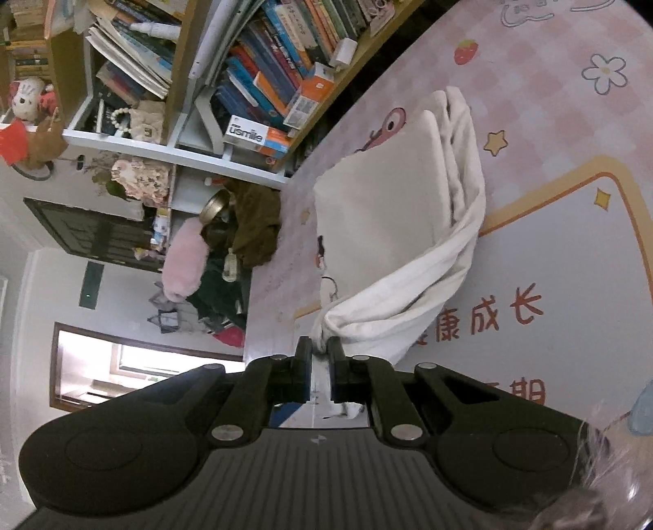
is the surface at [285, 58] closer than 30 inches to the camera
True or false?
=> True
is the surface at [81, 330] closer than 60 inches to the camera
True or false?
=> False
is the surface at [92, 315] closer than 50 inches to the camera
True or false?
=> False
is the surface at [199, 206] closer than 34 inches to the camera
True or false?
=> False
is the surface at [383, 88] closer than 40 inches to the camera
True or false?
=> True
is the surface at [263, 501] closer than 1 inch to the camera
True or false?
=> False
